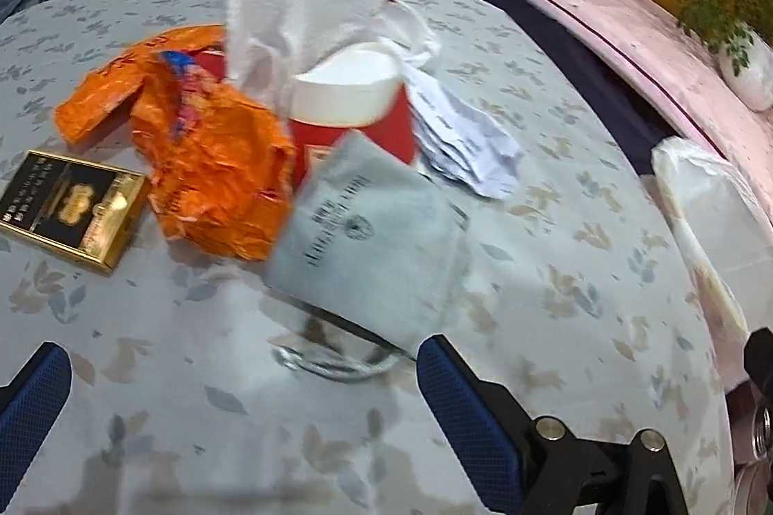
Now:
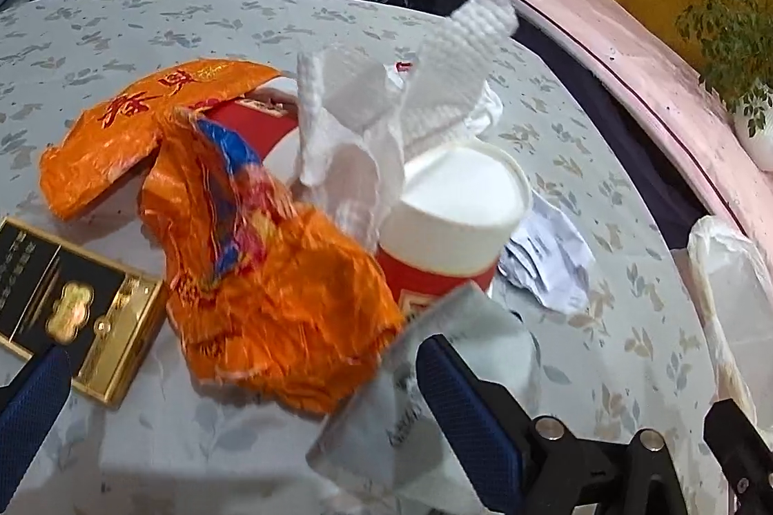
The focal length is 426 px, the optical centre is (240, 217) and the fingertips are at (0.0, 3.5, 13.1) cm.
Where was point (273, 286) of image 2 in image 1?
[208, 142]
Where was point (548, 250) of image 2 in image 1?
[478, 147]
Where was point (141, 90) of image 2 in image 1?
[131, 52]
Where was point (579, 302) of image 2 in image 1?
[511, 188]
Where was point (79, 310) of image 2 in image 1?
[83, 202]
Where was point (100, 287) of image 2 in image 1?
[98, 184]
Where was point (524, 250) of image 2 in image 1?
[455, 148]
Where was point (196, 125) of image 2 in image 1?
[162, 56]
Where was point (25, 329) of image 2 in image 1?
[42, 222]
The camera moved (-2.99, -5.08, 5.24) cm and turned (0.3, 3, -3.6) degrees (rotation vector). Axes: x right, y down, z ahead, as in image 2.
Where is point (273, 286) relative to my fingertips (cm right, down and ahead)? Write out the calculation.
Same point in image 1: (208, 142)
Lens distortion: small
Without the rotation = (208, 142) rotated by (-0.3, -3, 3.6) degrees = (190, 141)
Parallax in y = 141 - 286 = -145 px
Pixels from centre = 141 - 217 = -76 px
Depth = (focal length * move down - pixels from centre * move ahead) / parallax = (426 * (-5.08) - (-76) * 5.24) / (-145) = (-2164.08 - (-398.24)) / (-145) = -1765.84 / (-145) = 12.2 cm
Right of the camera = (x - centre x) * depth / focal length = (273 - 240) * 12.2 / 426 = 0.9 cm
Down from the camera = (y - centre y) * depth / focal length = (286 - 217) * 12.2 / 426 = 2.0 cm
From the fingertips = (right, down, depth) - fingertips = (0.9, 2.0, 12.2) - (0.0, 3.5, 13.1) = (0.9, -1.5, -0.9) cm
Between the fingers? maybe
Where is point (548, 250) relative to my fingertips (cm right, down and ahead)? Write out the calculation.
Same point in image 1: (478, 147)
Lens distortion: too large to triangulate
Estimated depth: about 18.7 cm
Right of the camera: about 16.8 cm
Down from the camera: about 1.8 cm
From the fingertips = (right, down, depth) - fingertips = (16.8, 1.8, 18.7) - (0.0, 3.5, 13.1) = (16.8, -1.7, 5.6) cm
Between the fingers? no
